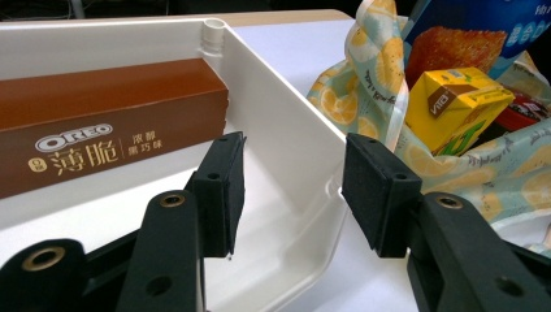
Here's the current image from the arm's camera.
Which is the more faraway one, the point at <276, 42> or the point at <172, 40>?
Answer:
point at <276, 42>
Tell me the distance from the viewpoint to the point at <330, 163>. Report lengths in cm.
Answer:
17.7
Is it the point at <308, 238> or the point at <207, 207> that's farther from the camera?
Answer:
point at <308, 238>
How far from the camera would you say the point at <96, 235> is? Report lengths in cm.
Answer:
17.7
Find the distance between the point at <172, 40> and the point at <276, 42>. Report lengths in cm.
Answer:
22.3
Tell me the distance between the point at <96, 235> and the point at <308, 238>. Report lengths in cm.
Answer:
13.3
